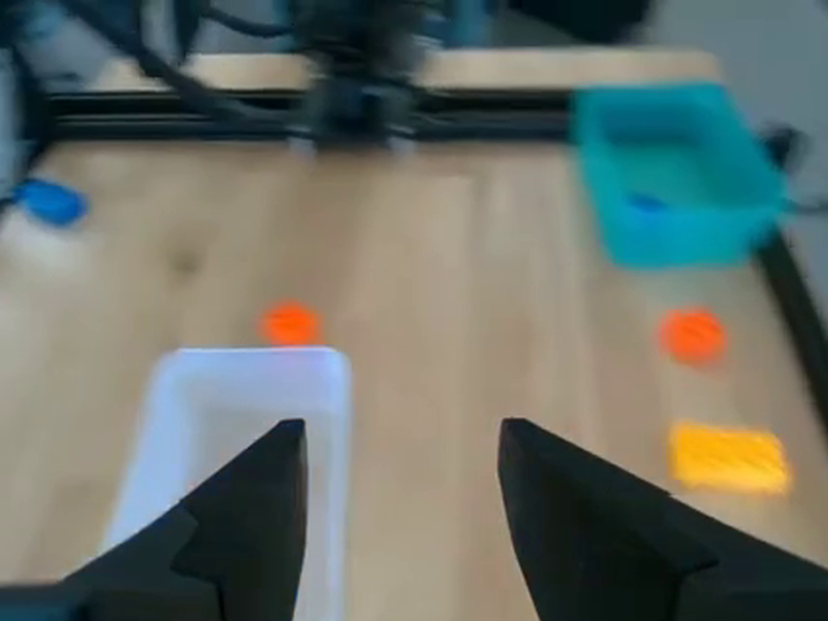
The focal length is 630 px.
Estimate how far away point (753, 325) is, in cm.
48.5
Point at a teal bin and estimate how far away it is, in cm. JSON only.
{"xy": [685, 182], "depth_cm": 58.8}
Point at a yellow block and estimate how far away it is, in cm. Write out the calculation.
Location: (732, 461)
Opposite edges: (727, 488), (734, 431)
Apparent size = √((734 − 727)² + (488 − 431)²) = 57 px
Actual size ≈ 3.7 cm
Distance = focal length × actual size / apparent size = 630 × 3.7 / 57 = 40.9 cm
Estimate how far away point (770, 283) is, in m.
0.51
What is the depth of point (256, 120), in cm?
68.3
